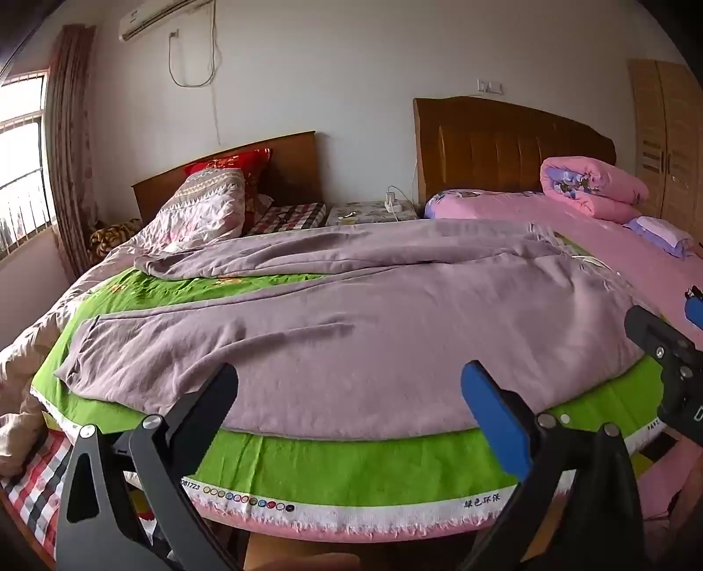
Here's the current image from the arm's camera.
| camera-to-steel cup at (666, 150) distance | no steel cup in this image |
| farther one between the spot at pixel (461, 450) and the spot at pixel (343, 153) | the spot at pixel (343, 153) |
| the spot at pixel (212, 297) to the spot at pixel (245, 405) straight line | 22.4 cm |
| the green cloth at (352, 466) camera range | 15.8 cm |
